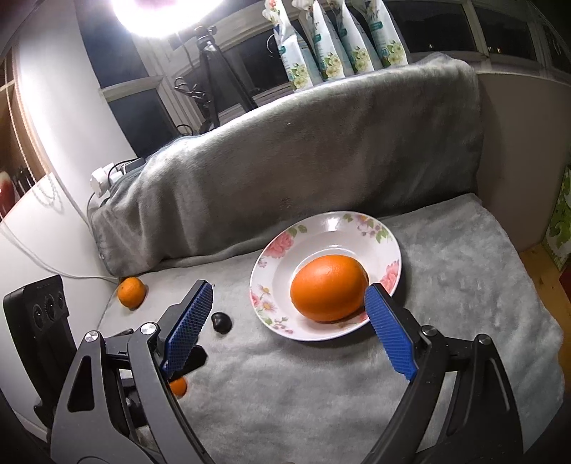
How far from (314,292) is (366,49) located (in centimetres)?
40.1

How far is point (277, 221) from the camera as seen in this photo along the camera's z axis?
1.123 ft

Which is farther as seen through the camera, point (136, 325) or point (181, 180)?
point (136, 325)

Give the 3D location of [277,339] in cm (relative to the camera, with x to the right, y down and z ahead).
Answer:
(-1.1, 12.6, 22.1)

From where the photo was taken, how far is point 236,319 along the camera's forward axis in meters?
0.27

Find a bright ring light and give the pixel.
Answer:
[160,14]

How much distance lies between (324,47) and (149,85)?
35.24 inches

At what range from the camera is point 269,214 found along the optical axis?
332 mm

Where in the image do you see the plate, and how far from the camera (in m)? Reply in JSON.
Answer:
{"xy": [281, 246], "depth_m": 0.304}

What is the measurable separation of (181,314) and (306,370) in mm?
158

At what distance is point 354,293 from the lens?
0.584 ft

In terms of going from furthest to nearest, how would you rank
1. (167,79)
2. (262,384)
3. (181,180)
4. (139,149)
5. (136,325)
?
(167,79) → (139,149) → (136,325) → (181,180) → (262,384)

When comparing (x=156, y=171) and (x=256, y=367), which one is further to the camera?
(x=156, y=171)

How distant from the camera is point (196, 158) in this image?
273mm

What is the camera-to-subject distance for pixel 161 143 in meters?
0.87

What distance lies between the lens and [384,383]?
140 mm

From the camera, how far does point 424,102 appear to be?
0.19 meters

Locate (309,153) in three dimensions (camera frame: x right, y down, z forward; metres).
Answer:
(0.028, -0.088, 0.260)

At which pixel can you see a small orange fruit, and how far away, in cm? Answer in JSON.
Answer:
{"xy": [178, 387], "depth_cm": 19.1}

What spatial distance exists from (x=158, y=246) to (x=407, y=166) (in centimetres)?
45.4
